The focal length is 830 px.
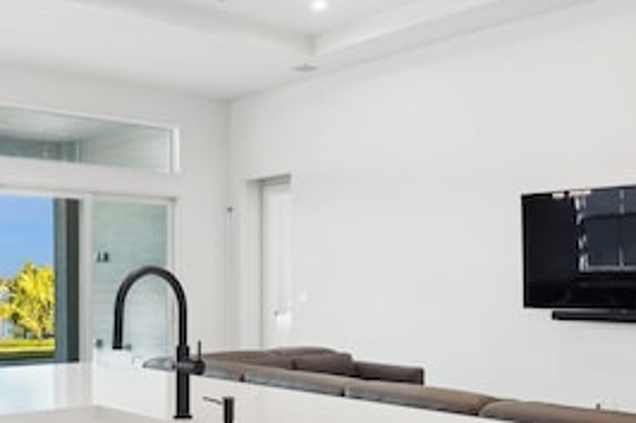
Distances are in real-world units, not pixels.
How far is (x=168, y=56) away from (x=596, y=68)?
3534 millimetres

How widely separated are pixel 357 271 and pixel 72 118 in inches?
125

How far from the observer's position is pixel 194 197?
9102 millimetres

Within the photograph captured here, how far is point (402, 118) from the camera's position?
25.5ft

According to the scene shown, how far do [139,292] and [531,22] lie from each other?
477 centimetres

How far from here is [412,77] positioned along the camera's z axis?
772 centimetres

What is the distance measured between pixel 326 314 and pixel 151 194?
2263 millimetres

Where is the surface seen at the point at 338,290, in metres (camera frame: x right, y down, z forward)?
(0.18, 0.78, 8.16)

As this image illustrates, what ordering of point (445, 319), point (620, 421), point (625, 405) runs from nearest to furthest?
1. point (620, 421)
2. point (625, 405)
3. point (445, 319)

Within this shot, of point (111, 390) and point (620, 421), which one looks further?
point (620, 421)

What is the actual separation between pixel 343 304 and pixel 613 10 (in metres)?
3.38

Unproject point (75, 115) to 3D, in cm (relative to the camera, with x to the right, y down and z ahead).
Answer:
(-242, -95, 815)

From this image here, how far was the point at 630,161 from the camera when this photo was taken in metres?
6.30

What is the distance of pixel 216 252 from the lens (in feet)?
30.4

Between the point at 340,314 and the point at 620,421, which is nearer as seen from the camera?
the point at 620,421

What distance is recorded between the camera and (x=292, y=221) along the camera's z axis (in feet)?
28.6

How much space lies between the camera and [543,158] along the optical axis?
677cm

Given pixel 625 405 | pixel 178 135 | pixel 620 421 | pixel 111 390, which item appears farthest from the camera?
pixel 178 135

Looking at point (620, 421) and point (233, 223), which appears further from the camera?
point (233, 223)

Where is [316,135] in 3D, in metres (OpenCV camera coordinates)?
(-0.04, -0.75, 8.52)

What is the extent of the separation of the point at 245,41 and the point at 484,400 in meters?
4.54

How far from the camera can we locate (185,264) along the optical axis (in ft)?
29.3

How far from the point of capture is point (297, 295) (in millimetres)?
8581
